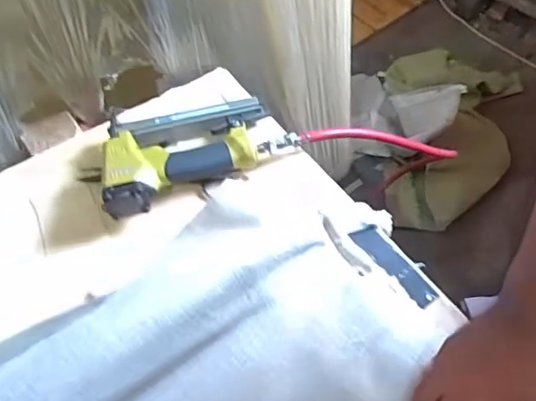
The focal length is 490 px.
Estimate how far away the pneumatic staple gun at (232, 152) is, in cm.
58.5
